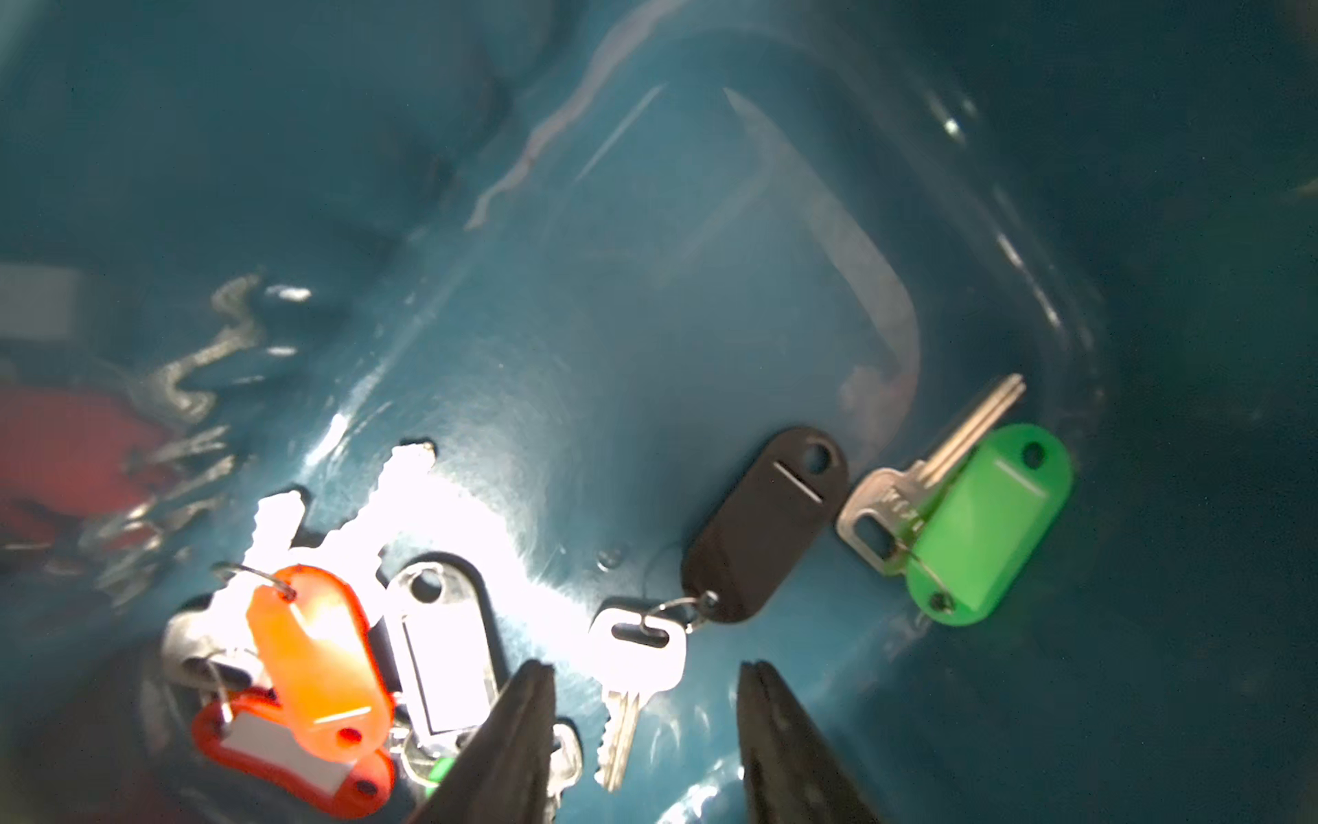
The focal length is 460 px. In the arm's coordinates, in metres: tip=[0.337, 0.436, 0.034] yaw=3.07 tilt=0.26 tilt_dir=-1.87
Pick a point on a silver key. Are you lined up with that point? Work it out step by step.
Silver key: pixel (640, 657)
Where the gripper would land: (641, 617)
Error right in the picture ≈ 0.000 m
Error up in the picture ≈ -0.010 m
Picture right, in the arm's axes = (cos(yaw), sin(yaw)) = (cos(3.07), sin(3.07)) = (-0.997, 0.072)
Picture up, in the arm's axes = (-sin(yaw), cos(yaw)) = (-0.072, -0.997)
Move = error right × picture right + error up × picture up = 0.000 × (-0.997, 0.072) + (-0.010) × (-0.072, -0.997) = (0.001, 0.010) m
Target = tip + move = (0.337, 0.436) + (0.001, 0.010) = (0.338, 0.446) m
Length of the move = √(0.001² + 0.010²) = 0.010 m
Lined up (within 0.02 m)? 0.010 < 0.02, so yes
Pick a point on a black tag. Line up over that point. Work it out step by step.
Black tag: pixel (767, 523)
Where the gripper would land: (641, 617)
Error right in the picture ≈ 0.029 m
Error up in the picture ≈ 0.024 m
Picture right, in the arm's axes = (cos(yaw), sin(yaw)) = (cos(3.07), sin(3.07)) = (-0.997, 0.072)
Picture up, in the arm's axes = (-sin(yaw), cos(yaw)) = (-0.072, -0.997)
Move = error right × picture right + error up × picture up = 0.029 × (-0.997, 0.072) + 0.024 × (-0.072, -0.997) = (-0.031, -0.022) m
Target = tip + move = (0.337, 0.436) + (-0.031, -0.022) = (0.306, 0.414) m
Length of the move = √((-0.031)² + (-0.022)²) = 0.038 m
Lined up already (within 0.02 m)? 0.038 ≥ 0.02, so no
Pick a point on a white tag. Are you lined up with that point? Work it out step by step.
White tag: pixel (444, 650)
Where the gripper would land: (641, 617)
Error right in the picture ≈ -0.047 m
Error up in the picture ≈ -0.004 m
Picture right, in the arm's axes = (cos(yaw), sin(yaw)) = (cos(3.07), sin(3.07)) = (-0.997, 0.072)
Picture up, in the arm's axes = (-sin(yaw), cos(yaw)) = (-0.072, -0.997)
Move = error right × picture right + error up × picture up = -0.047 × (-0.997, 0.072) + (-0.004) × (-0.072, -0.997) = (0.047, 0.001) m
Target = tip + move = (0.337, 0.436) + (0.047, 0.001) = (0.384, 0.437) m
Length of the move = √(0.047² + 0.001²) = 0.047 m
Lined up (within 0.02 m)? 0.047 ≥ 0.02, so no
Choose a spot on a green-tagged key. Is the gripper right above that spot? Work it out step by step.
Green-tagged key: pixel (986, 527)
Where the gripper would land: (641, 617)
Error right in the picture ≈ 0.080 m
Error up in the picture ≈ 0.024 m
Picture right, in the arm's axes = (cos(yaw), sin(yaw)) = (cos(3.07), sin(3.07)) = (-0.997, 0.072)
Picture up, in the arm's axes = (-sin(yaw), cos(yaw)) = (-0.072, -0.997)
Move = error right × picture right + error up × picture up = 0.080 × (-0.997, 0.072) + 0.024 × (-0.072, -0.997) = (-0.081, -0.018) m
Target = tip + move = (0.337, 0.436) + (-0.081, -0.018) = (0.256, 0.418) m
Length of the move = √((-0.081)² + (-0.018)²) = 0.083 m
Lined up (within 0.02 m)? 0.083 ≥ 0.02, so no
